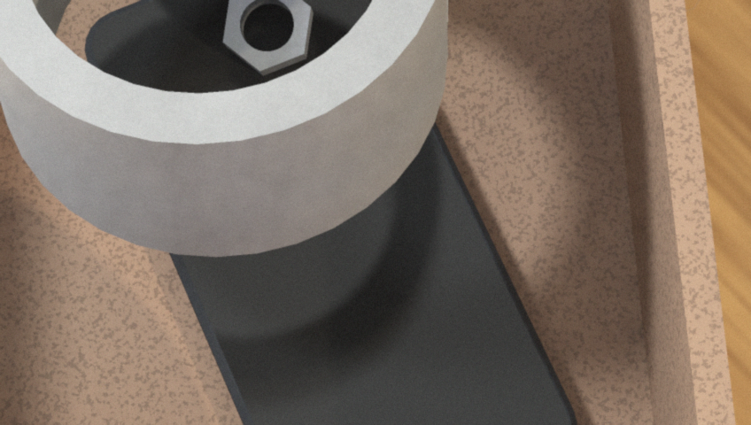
Under 0.76 metres from the camera, the nut @ (275, 57)? (yes/no)
Yes
the camera and pixel (681, 358) more than 1.2 metres apart? (yes/no)
No
Could you estimate how far pixel (630, 232) is from the camera?
Approximately 0.589 metres
distance from camera to pixel (23, 406)?
Approximately 0.576 metres
Checking: how far is pixel (692, 104) from my camera right now?
Approximately 0.523 metres
What's the length of the vector from the nut @ (275, 57) to pixel (692, 104)?
Approximately 0.110 metres
Please determine how far apart pixel (681, 358) and pixel (380, 160) are.
Approximately 0.075 metres
Range to pixel (274, 252)?
Approximately 0.580 metres
